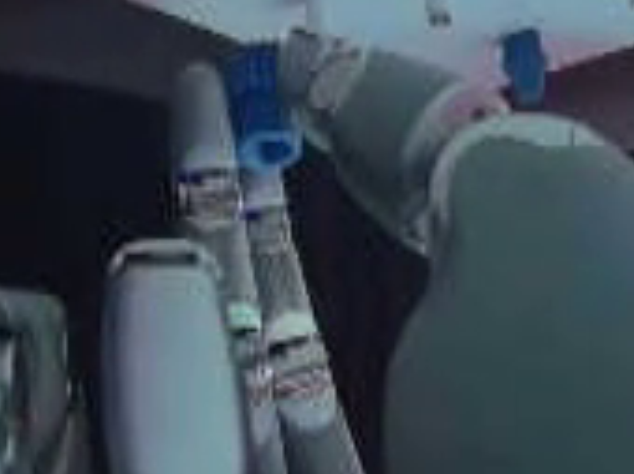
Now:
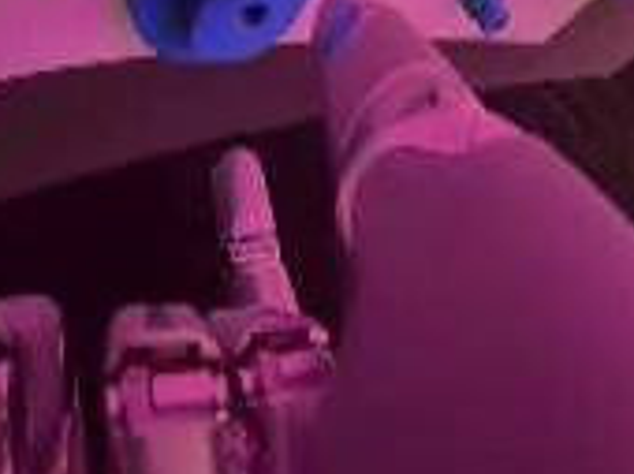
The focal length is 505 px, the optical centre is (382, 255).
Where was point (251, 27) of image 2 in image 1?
out of view
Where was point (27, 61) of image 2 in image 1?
out of view
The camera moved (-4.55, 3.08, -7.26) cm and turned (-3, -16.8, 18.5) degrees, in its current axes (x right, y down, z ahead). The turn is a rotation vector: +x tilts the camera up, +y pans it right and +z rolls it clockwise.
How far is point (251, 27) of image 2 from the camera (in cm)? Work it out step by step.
Match in image 1: out of view, so can't triangulate
Estimated depth ≈ 13.2 cm
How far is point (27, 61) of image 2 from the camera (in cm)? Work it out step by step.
Match in image 1: out of view, so can't triangulate
Estimated depth ≈ 12.3 cm
